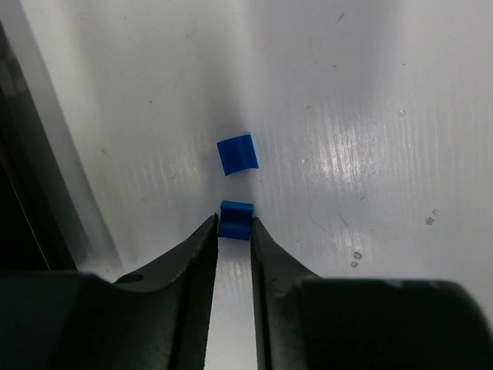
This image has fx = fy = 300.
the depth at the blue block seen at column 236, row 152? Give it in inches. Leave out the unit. 5.6
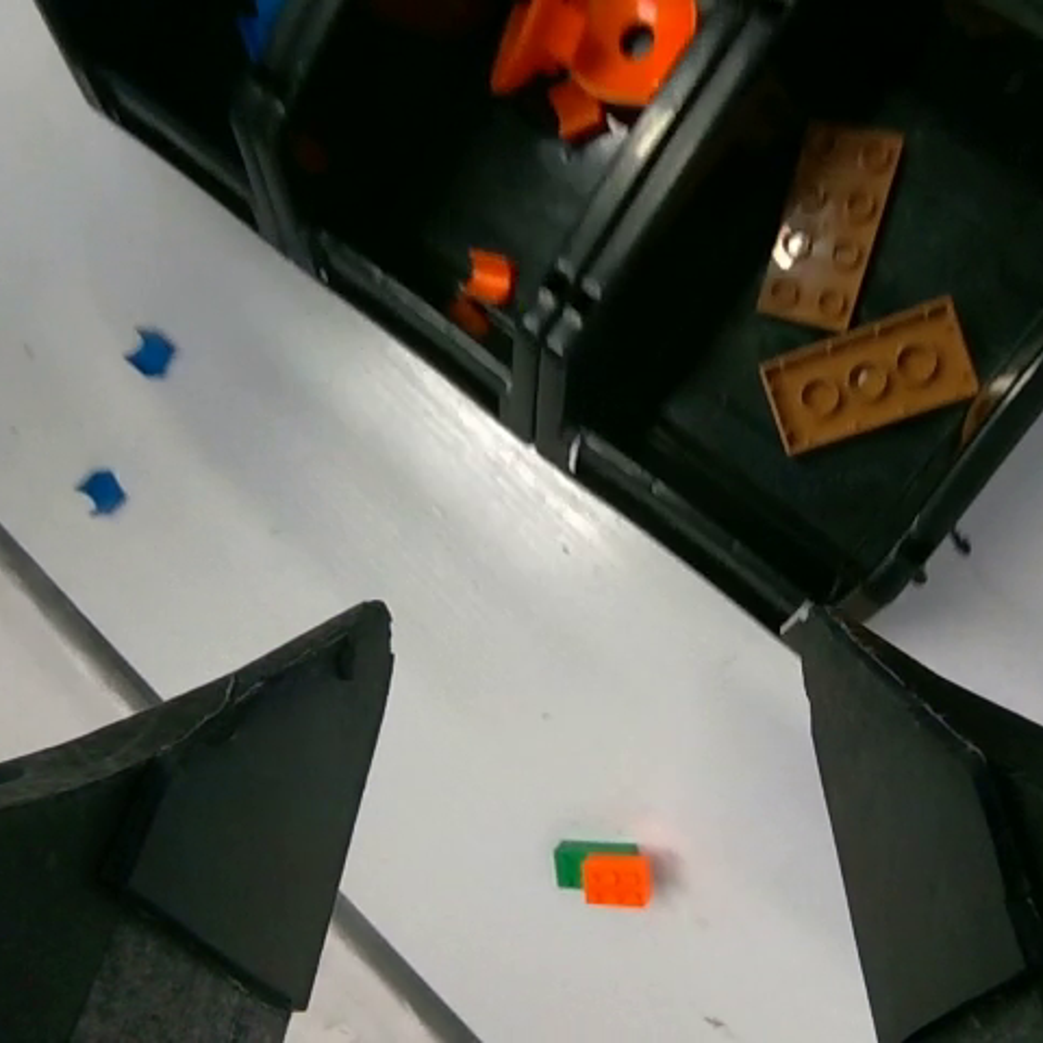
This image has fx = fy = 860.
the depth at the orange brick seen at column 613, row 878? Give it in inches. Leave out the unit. 12.6
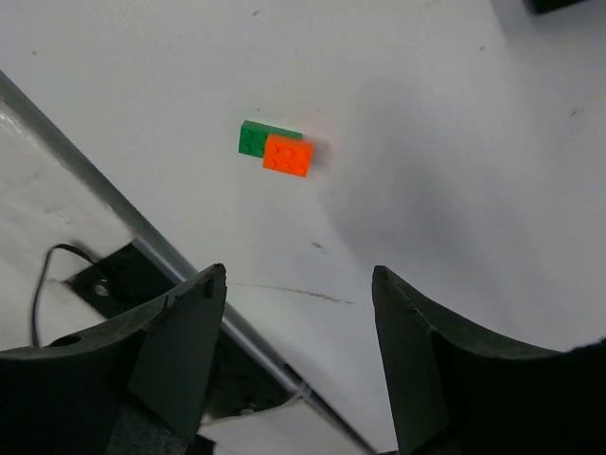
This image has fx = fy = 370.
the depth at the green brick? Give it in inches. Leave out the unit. 7.7
